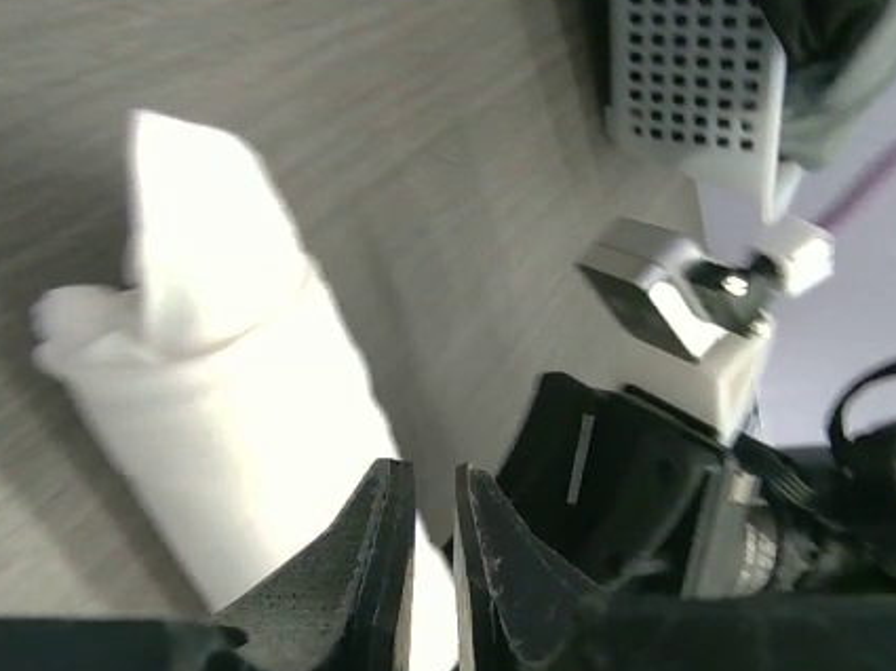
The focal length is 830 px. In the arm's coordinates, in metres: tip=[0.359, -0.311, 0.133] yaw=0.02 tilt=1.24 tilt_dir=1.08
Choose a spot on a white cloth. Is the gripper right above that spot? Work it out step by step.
White cloth: at (216, 378)
Going straight down, the gripper lands at: (64, 471)
Gap right in the picture: about 0.011 m
Gap up in the picture: about 0.023 m
Picture right, in the arm's axes = (cos(yaw), sin(yaw)) = (cos(0.02), sin(0.02)) = (1.000, 0.020)
Picture up, in the arm's axes = (-sin(yaw), cos(yaw)) = (-0.020, 1.000)
Move = gap right * picture right + gap up * picture up = 0.011 * (1.000, 0.020) + 0.023 * (-0.020, 1.000) = (0.011, 0.023) m
Target = tip + move = (0.359, -0.311) + (0.011, 0.023) = (0.370, -0.288) m
Length of the move = sqrt(0.011^2 + 0.023^2) = 0.025 m
Lined up (within 0.02 m)? 0.025 >= 0.02, so no
